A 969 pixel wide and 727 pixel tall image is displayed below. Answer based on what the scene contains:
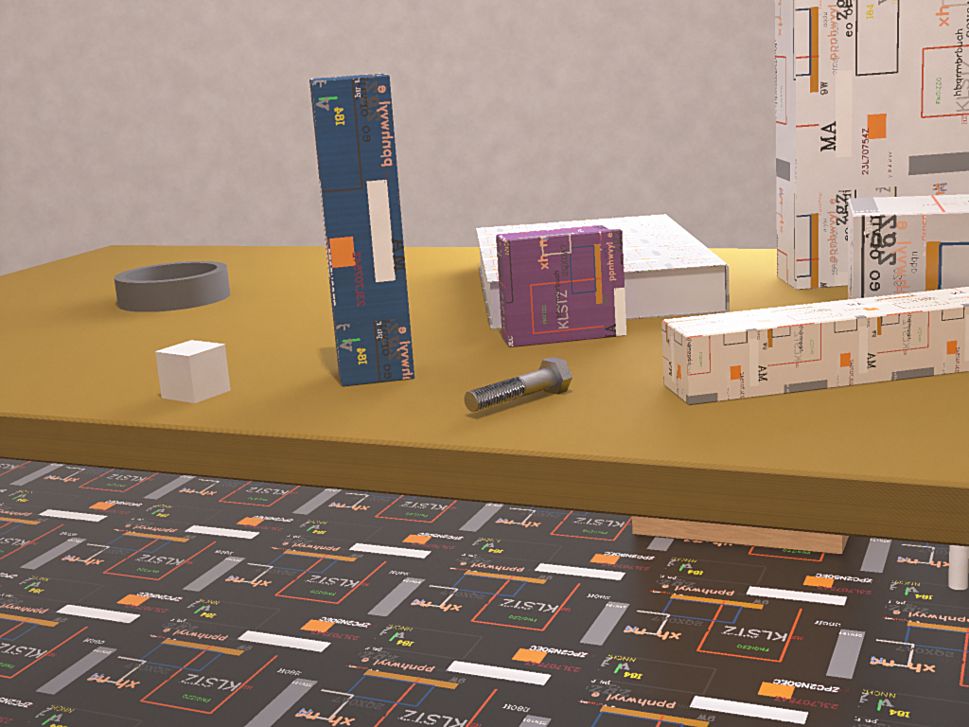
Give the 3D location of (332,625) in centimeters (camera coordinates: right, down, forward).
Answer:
(-23.5, 40.4, 197.9)

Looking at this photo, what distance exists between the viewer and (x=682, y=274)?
89.1cm

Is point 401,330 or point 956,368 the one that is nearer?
point 956,368

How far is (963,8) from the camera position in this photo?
90.7cm

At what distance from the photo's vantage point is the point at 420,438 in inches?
26.24

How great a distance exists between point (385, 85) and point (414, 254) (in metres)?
0.484

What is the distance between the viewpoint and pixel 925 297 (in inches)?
28.77

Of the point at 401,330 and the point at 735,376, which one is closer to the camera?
the point at 735,376

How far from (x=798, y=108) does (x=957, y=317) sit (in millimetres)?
265

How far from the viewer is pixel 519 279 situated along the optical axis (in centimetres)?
83.0

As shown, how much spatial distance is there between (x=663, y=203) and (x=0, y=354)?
358.6 cm

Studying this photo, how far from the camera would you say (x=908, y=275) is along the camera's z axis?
0.771 metres

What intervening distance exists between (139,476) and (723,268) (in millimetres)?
2069

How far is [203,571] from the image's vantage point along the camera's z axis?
87.21 inches

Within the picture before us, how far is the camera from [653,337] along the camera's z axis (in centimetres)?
84.2

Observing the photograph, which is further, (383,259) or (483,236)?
(483,236)

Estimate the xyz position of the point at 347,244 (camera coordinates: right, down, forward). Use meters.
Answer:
(-0.080, -0.070, 0.754)
